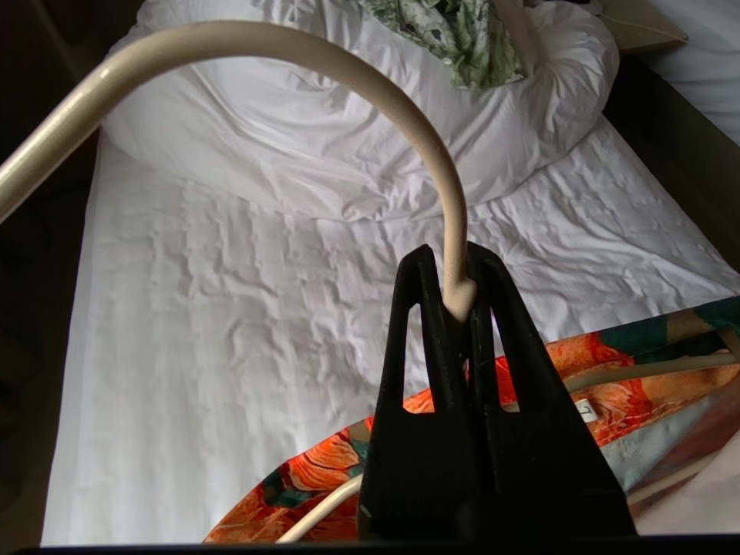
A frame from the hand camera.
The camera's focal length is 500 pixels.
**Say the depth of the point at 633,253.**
Roughly 90.4cm.

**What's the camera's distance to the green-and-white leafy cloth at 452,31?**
Roughly 86.4cm.

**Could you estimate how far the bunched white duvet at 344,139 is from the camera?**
Roughly 92.7cm.

